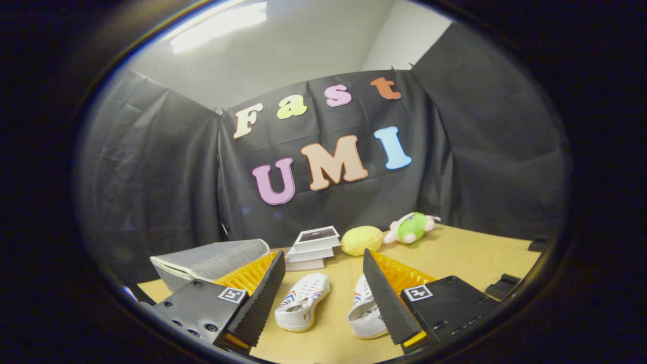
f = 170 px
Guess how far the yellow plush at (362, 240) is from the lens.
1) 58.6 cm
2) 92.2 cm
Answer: 1
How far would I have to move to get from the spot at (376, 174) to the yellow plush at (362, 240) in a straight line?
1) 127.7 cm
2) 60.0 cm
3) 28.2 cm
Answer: 2
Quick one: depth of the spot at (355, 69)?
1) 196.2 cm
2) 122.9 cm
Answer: 1
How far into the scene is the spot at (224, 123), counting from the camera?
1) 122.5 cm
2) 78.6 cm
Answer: 1
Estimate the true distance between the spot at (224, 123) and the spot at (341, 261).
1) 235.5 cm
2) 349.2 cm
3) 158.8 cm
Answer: 3
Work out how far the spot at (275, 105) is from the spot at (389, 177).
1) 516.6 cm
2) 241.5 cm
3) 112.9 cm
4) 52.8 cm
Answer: 3
